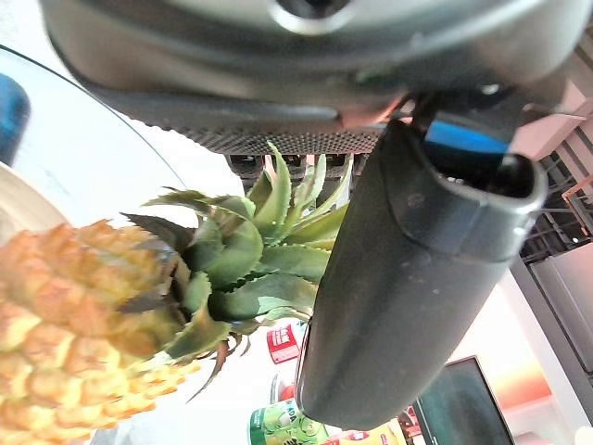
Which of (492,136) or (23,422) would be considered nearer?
(492,136)

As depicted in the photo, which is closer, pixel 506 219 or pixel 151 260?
pixel 506 219

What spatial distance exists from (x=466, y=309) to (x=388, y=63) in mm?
47

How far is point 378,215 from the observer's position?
0.053 metres

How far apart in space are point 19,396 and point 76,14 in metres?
0.102

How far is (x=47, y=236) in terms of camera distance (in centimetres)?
9.3

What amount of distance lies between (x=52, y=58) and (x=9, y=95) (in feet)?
0.251

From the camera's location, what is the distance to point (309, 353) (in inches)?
3.20

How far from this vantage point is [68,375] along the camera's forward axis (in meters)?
0.083

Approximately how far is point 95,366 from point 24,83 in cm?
28.8

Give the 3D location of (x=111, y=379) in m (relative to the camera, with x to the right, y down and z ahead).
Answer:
(-0.061, 0.045, 0.088)

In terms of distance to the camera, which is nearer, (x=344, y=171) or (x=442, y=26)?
(x=442, y=26)

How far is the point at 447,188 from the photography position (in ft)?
0.144

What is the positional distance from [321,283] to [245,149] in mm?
49

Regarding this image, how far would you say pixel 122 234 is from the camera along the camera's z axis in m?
0.099

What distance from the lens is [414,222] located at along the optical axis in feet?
0.156

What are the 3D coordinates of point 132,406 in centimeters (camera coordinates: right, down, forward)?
(-6.2, 6.0, 9.9)

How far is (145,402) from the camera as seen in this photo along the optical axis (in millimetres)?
101

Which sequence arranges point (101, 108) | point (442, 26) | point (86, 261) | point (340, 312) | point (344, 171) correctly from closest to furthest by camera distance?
point (442, 26) < point (340, 312) < point (86, 261) < point (344, 171) < point (101, 108)

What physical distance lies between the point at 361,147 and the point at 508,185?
4.0 centimetres

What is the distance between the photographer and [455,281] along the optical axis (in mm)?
51

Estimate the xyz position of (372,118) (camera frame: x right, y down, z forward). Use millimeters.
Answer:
(13, -23, 55)

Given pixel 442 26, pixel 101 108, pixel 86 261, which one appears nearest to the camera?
pixel 442 26
